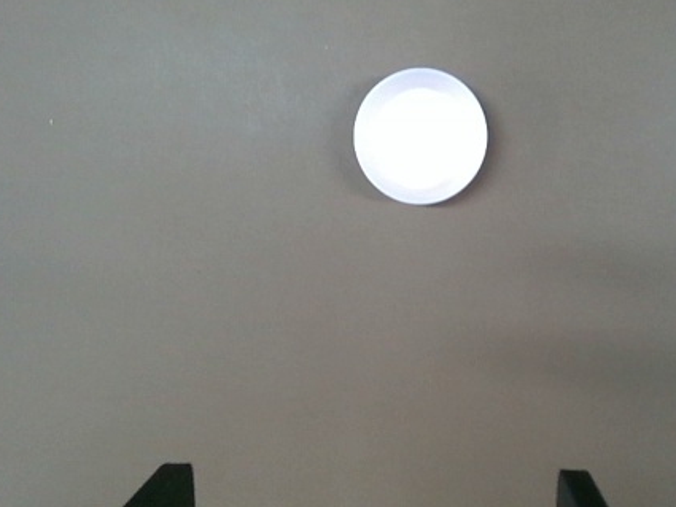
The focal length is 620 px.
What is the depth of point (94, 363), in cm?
65.4
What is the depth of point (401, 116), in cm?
59.0
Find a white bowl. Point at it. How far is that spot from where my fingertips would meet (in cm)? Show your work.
Where the fingertips would meet: at (376, 505), depth ≈ 16.4 cm
White bowl: at (419, 126), depth ≈ 59.1 cm
Ahead = object depth - fingertip depth = 59.1 - 16.4 = 42.7 cm
Right of the fingertips ≈ 1.4 cm
Down from the fingertips ≈ -20.2 cm
Straight-line distance = sqrt(ahead^2 + right^2 + down^2) = sqrt(42.7^2 + 1.4^2 + (-20.2)^2) = 47.3 cm
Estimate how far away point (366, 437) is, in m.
0.649
